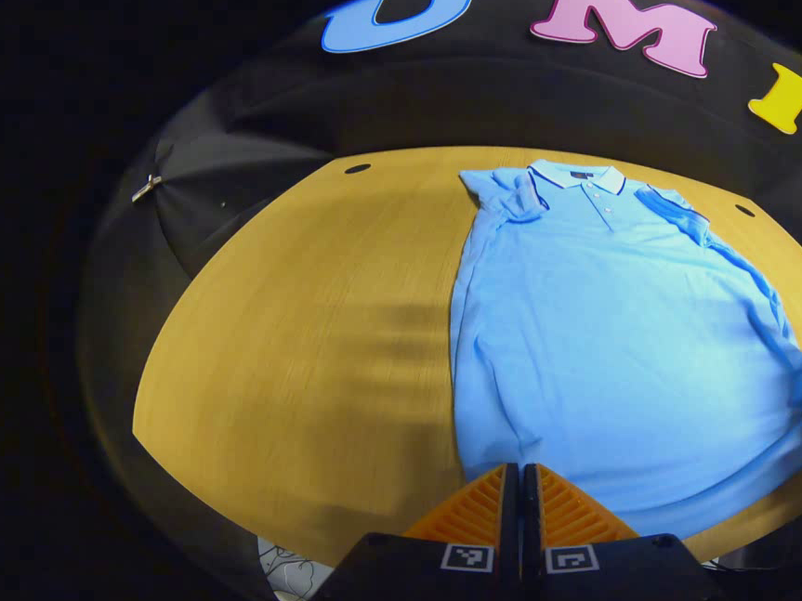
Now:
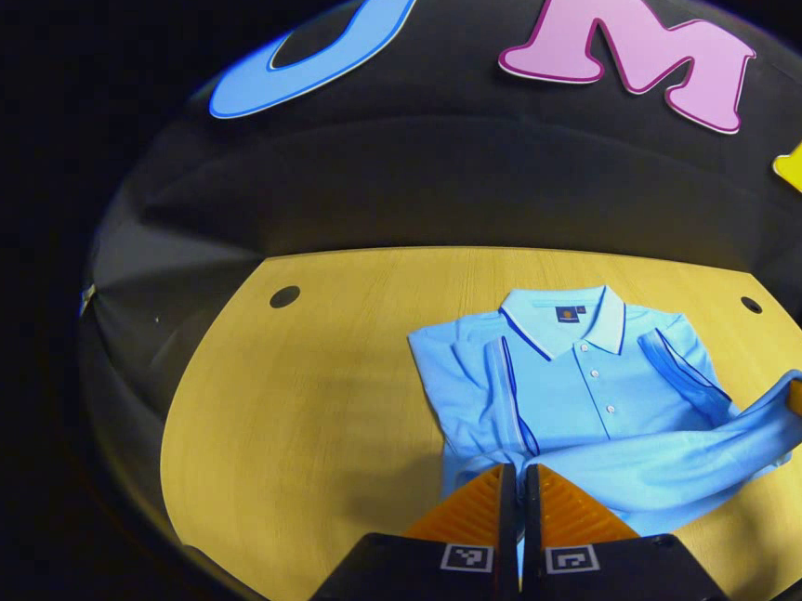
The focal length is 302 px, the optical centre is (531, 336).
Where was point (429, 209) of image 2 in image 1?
[481, 116]
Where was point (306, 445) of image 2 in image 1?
[367, 222]
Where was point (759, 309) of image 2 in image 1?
[752, 214]
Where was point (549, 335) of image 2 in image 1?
[564, 179]
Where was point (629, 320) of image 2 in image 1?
[628, 181]
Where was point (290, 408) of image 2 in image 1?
[359, 209]
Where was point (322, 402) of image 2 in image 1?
[388, 204]
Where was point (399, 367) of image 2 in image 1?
[452, 188]
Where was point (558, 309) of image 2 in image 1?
[572, 172]
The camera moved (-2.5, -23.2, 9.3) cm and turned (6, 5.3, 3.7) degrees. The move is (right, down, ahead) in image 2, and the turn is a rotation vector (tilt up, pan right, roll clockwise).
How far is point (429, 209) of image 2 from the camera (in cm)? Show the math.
Same point in image 1: (481, 116)
Lens distortion: too large to triangulate
Depth ≈ 37.7 cm
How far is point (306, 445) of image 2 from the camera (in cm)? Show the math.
Same point in image 1: (367, 222)
Lens distortion: too large to triangulate
Depth ≈ 20.8 cm
